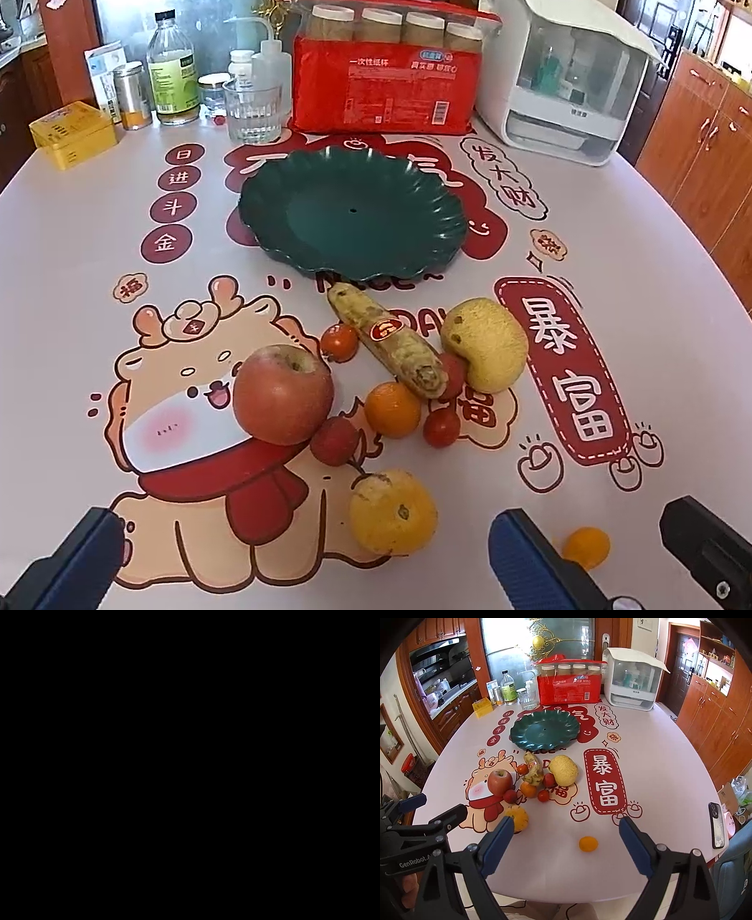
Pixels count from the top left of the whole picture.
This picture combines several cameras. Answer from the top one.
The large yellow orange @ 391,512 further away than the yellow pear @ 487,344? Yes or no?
No.
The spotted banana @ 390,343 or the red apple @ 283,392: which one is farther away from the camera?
spotted banana
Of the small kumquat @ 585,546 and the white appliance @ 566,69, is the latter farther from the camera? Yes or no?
Yes.
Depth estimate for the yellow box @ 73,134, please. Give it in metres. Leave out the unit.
0.500
